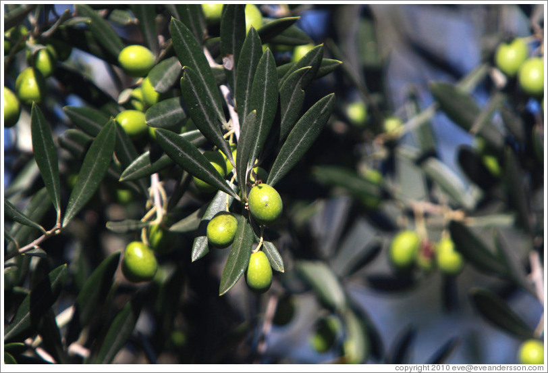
What is the distance between the narrow leaf at pixel <263, 103> and pixel <1, 98>, measured point to point?
Going straight from the narrow leaf at pixel <263, 103> to pixel <1, 98> covers 16.9 cm.
how far away is pixel <98, 161> from the camera in this shot
Measured from the camera, pixel <98, 161> is 37.0 cm away.
Need the closer of the green olive at pixel <258, 272> and pixel <3, 23> to the camera.
From the camera's viewpoint, the closer of the green olive at pixel <258, 272> and pixel <3, 23> is the green olive at pixel <258, 272>.
Would you say the narrow leaf at pixel <263, 103> sits under 20 cm away from the camera? (Y/N)
N
Tell me the distance from the camera to pixel <243, 151>.
The z-distance from the camera to pixel <243, 151> is 33.4 cm.
What's the distance to pixel <1, 98> from the camera position?
From the viewpoint of this photo, pixel <1, 98> is 41.6 cm away.
